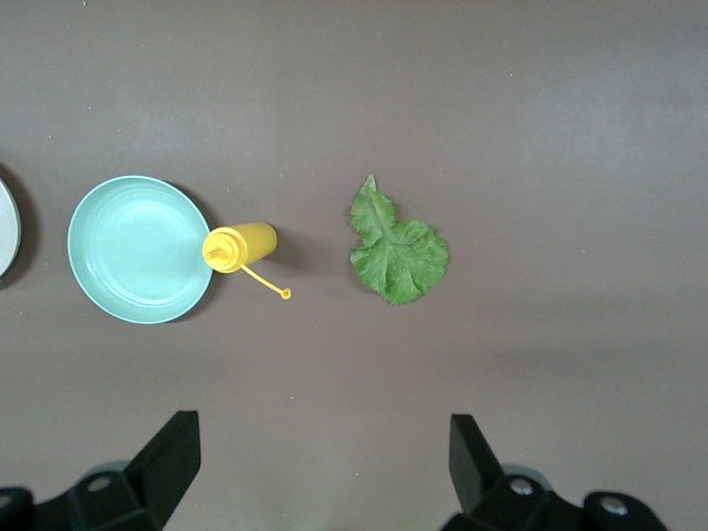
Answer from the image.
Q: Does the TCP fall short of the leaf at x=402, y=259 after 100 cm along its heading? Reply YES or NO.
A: NO
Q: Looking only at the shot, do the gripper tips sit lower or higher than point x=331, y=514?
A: higher
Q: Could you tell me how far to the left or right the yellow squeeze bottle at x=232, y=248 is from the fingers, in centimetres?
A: 11.1 cm left
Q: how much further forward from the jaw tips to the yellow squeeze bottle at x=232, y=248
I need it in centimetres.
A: 27.3 cm
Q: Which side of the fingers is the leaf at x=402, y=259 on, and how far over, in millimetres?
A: 74 mm right
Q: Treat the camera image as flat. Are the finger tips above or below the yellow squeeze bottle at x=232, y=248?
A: below
